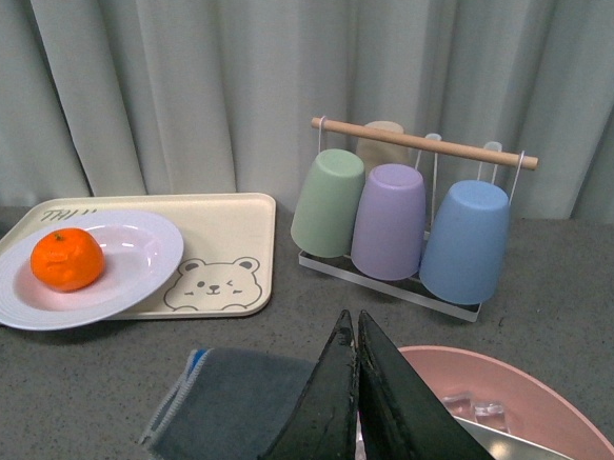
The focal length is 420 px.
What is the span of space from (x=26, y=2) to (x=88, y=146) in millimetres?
191

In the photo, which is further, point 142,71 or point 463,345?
point 142,71

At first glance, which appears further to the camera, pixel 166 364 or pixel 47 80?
pixel 47 80

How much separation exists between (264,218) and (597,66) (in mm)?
499

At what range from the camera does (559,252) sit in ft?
1.911

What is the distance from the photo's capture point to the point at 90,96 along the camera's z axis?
564 mm

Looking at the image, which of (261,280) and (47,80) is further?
(47,80)

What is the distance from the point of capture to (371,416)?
3.14 inches

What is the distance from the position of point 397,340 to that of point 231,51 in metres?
0.426

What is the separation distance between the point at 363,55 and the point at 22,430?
1.857 feet

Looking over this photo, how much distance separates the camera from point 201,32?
1.740 ft

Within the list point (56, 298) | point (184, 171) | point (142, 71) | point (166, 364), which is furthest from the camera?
point (184, 171)

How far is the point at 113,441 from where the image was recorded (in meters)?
0.355

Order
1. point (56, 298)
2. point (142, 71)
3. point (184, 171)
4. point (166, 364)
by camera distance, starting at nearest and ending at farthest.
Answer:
point (166, 364)
point (56, 298)
point (142, 71)
point (184, 171)

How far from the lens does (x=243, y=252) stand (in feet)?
1.894

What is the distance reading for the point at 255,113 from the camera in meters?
0.598

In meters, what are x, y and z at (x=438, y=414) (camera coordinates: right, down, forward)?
(0.021, 0.030, 0.068)

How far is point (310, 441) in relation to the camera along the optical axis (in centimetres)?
6.2

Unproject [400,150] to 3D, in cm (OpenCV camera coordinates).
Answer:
(11.2, -9.6, 50.2)

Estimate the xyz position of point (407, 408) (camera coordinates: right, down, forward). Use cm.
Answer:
(1.6, 2.9, 6.9)

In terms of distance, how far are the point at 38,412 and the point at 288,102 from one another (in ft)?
1.474

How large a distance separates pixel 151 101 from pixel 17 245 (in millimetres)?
260

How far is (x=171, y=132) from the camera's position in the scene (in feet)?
1.978
